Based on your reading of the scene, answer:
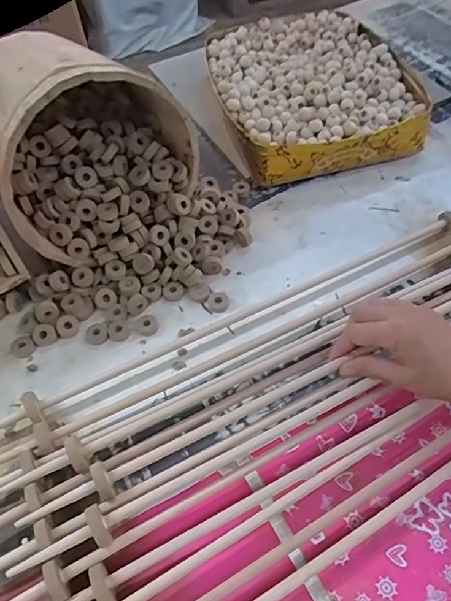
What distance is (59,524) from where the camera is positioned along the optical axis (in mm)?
423

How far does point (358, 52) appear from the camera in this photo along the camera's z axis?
2.589ft

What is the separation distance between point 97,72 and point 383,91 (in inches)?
17.37

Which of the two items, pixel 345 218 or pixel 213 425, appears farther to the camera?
pixel 345 218

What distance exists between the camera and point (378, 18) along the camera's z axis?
3.171ft

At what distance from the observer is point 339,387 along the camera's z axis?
19.72 inches

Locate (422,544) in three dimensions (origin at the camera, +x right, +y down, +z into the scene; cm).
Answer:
(17.2, 21.3, 39.9)

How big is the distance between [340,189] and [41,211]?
16.01 inches

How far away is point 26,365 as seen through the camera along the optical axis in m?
0.537

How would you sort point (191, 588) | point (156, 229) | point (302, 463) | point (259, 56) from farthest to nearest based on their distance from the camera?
point (259, 56)
point (156, 229)
point (302, 463)
point (191, 588)

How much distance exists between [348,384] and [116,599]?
0.296 meters

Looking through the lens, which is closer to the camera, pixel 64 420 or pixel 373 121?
pixel 64 420

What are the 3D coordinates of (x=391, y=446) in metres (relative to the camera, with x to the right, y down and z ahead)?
(0.164, 0.144, 0.458)

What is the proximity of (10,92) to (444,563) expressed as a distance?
0.604 meters

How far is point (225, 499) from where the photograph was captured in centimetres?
43.5

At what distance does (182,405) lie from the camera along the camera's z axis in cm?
49.7

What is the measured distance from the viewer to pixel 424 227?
2.030 ft

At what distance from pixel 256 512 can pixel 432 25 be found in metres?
0.990

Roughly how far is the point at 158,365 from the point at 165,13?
78.31 inches

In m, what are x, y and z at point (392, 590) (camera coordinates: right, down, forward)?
(0.138, 0.241, 0.379)

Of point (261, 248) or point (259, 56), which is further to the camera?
point (259, 56)

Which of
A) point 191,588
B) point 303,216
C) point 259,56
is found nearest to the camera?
point 191,588

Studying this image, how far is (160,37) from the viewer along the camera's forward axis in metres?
2.104
